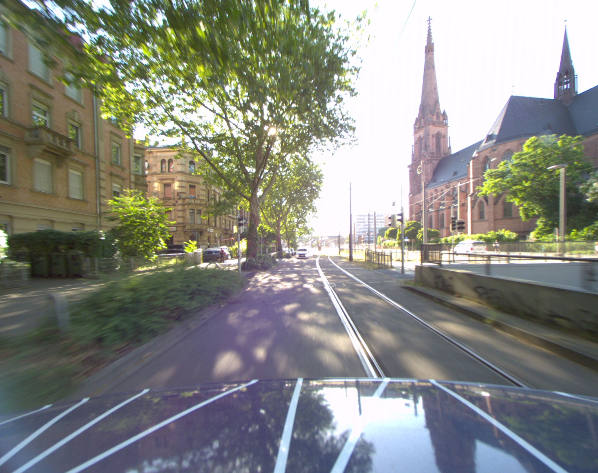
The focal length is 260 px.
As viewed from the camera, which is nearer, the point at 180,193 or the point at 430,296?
the point at 430,296

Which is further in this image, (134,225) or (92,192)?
(92,192)

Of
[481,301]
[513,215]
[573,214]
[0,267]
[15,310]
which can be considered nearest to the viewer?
[481,301]

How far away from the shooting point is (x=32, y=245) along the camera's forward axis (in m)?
12.7

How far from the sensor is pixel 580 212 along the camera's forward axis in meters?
35.7

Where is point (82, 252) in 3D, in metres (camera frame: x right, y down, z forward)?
(-10.72, 0.82, 12.80)

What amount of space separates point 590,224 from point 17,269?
183 feet

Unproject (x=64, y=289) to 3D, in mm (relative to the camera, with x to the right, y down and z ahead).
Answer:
(-9324, 2111, 10226)

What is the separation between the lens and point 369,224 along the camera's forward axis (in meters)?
22.6

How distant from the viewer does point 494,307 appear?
16.3 ft

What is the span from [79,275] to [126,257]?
2.73 m

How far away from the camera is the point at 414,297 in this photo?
8.71 meters

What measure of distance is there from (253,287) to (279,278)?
269 centimetres

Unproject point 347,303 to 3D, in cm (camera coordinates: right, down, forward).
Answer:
(166, 227, 851)

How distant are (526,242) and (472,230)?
9615 mm

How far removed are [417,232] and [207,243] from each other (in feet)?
182

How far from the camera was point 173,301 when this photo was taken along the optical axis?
5721mm

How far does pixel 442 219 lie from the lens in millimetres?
78483

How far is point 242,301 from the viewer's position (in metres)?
8.19

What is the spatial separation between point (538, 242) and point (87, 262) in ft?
171

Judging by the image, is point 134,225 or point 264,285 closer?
point 264,285

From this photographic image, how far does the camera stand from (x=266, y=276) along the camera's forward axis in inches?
580

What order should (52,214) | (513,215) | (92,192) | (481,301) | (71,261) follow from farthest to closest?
(513,215), (92,192), (52,214), (71,261), (481,301)
